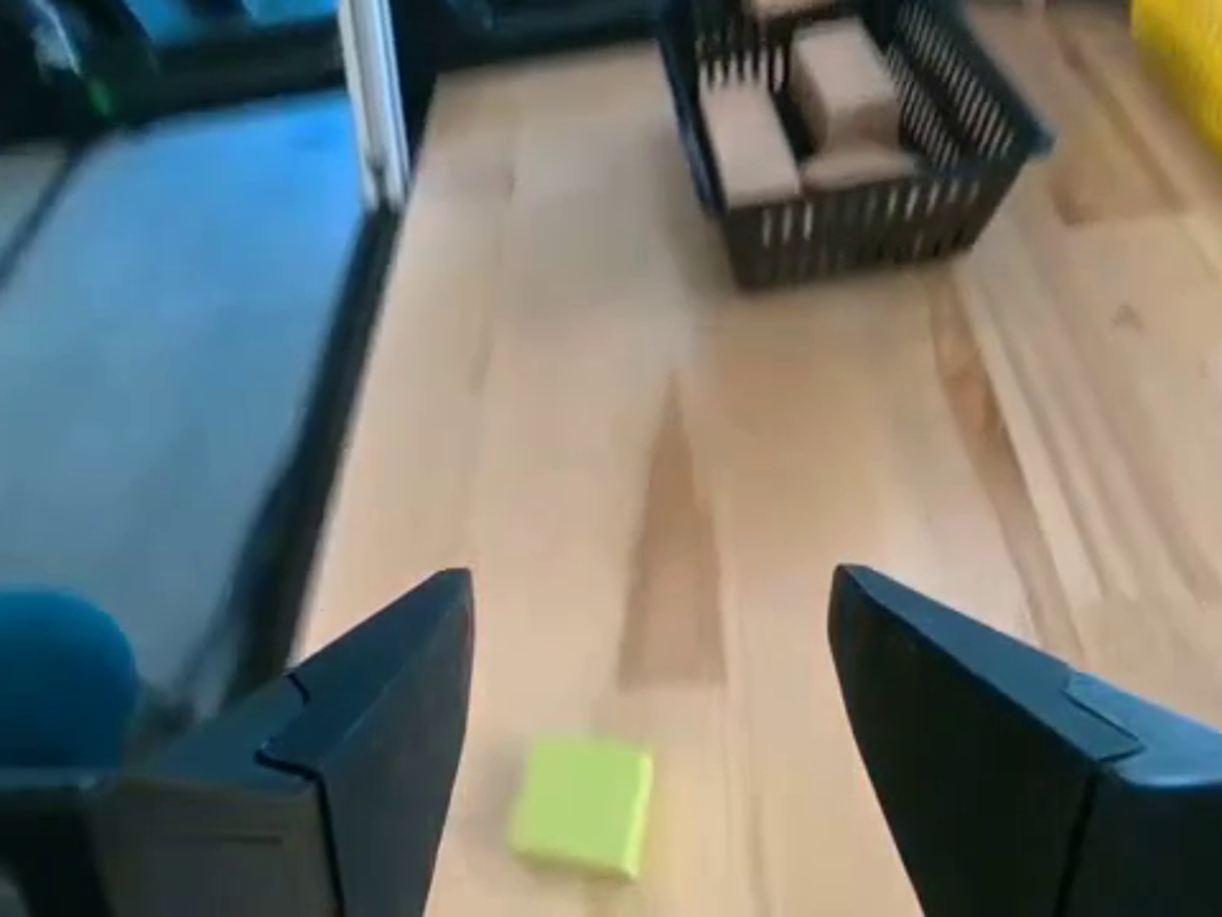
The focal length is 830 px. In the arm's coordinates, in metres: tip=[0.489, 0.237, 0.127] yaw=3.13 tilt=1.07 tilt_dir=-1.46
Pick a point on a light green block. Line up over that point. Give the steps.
Light green block: at (586, 780)
Where the gripper would land: (737, 858)
Gap right in the image ≈ -0.035 m
Gap up in the image ≈ 0.017 m
Image right, in the arm's axes = (cos(yaw), sin(yaw)) = (cos(3.13), sin(3.13)) = (-1.000, 0.012)
Image up, in the arm's axes = (-sin(yaw), cos(yaw)) = (-0.012, -1.000)
Move = gap right × image right + gap up × image up = -0.035 × (-1.000, 0.012) + 0.017 × (-0.012, -1.000) = (0.035, -0.017) m
Target = tip + move = (0.489, 0.237) + (0.035, -0.017) = (0.524, 0.220) m
Distance to move = √(0.035² + (-0.017)²) = 0.039 m
Already lined up (within 0.02 m)? 0.039 ≥ 0.02, so no
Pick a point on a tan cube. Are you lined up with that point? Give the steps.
Tan cube: at (841, 87)
Where the gripper would land: (737, 858)
Gap right in the image ≈ 0.077 m
Gap up in the image ≈ 0.272 m
Image right, in the arm's axes = (cos(yaw), sin(yaw)) = (cos(3.13), sin(3.13)) = (-1.000, 0.012)
Image up, in the arm's axes = (-sin(yaw), cos(yaw)) = (-0.012, -1.000)
Move = gap right × image right + gap up × image up = 0.077 × (-1.000, 0.012) + 0.272 × (-0.012, -1.000) = (-0.080, -0.271) m
Target = tip + move = (0.489, 0.237) + (-0.080, -0.271) = (0.409, -0.034) m
Distance to move = √((-0.080)² + (-0.271)²) = 0.283 m
Lined up (within 0.02 m)? 0.283 ≥ 0.02, so no
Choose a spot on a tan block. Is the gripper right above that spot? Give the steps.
Tan block: at (757, 166)
Where the gripper would land: (737, 858)
Gap right in the image ≈ 0.039 m
Gap up in the image ≈ 0.251 m
Image right, in the arm's axes = (cos(yaw), sin(yaw)) = (cos(3.13), sin(3.13)) = (-1.000, 0.012)
Image up, in the arm's axes = (-sin(yaw), cos(yaw)) = (-0.012, -1.000)
Move = gap right × image right + gap up × image up = 0.039 × (-1.000, 0.012) + 0.251 × (-0.012, -1.000) = (-0.042, -0.251) m
Target = tip + move = (0.489, 0.237) + (-0.042, -0.251) = (0.447, -0.014) m
Distance to move = √((-0.042)² + (-0.251)²) = 0.254 m
Lined up (within 0.02 m)? 0.254 ≥ 0.02, so no
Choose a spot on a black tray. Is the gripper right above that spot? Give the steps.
Black tray: at (877, 225)
Where the gripper would land: (737, 858)
Gap right in the image ≈ 0.073 m
Gap up in the image ≈ 0.189 m
Image right, in the arm's axes = (cos(yaw), sin(yaw)) = (cos(3.13), sin(3.13)) = (-1.000, 0.012)
Image up, in the arm's axes = (-sin(yaw), cos(yaw)) = (-0.012, -1.000)
Move = gap right × image right + gap up × image up = 0.073 × (-1.000, 0.012) + 0.189 × (-0.012, -1.000) = (-0.075, -0.188) m
Target = tip + move = (0.489, 0.237) + (-0.075, -0.188) = (0.414, 0.049) m
Distance to move = √((-0.075)² + (-0.188)²) = 0.202 m
Lined up (within 0.02 m)? 0.202 ≥ 0.02, so no
